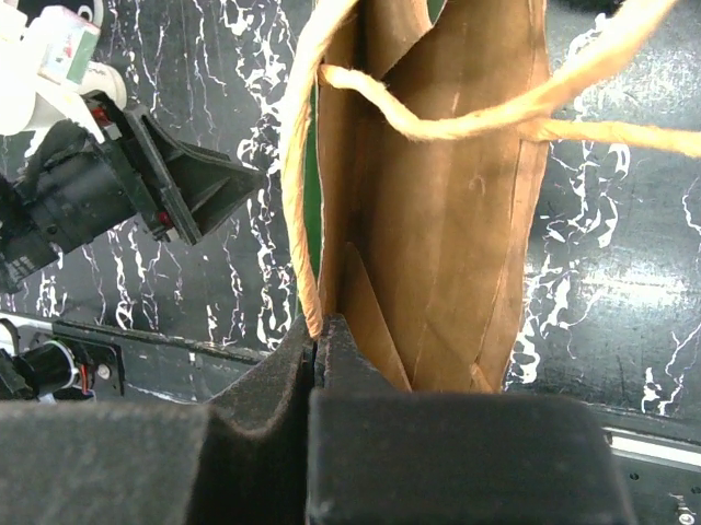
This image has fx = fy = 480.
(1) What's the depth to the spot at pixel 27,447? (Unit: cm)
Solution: 3.1 cm
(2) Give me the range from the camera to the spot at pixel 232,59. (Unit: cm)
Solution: 43.8 cm
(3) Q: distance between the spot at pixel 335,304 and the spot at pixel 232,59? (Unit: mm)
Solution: 369 mm
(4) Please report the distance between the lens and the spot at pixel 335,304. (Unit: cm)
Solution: 14.6 cm
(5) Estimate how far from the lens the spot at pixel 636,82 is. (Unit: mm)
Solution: 322 mm
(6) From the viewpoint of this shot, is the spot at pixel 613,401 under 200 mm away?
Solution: No
